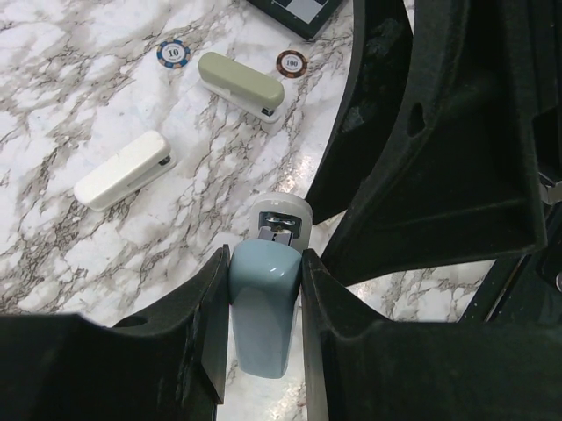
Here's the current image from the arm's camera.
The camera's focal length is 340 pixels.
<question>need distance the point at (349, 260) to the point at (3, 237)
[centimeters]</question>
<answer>38.0 cm</answer>
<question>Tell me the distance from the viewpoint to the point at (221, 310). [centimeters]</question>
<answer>11.9 cm</answer>
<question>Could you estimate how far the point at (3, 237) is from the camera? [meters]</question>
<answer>0.349 m</answer>
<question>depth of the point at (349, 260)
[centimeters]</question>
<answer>13.3 cm</answer>
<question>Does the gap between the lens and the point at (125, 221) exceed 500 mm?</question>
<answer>no</answer>
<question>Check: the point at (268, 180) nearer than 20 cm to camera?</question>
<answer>no</answer>
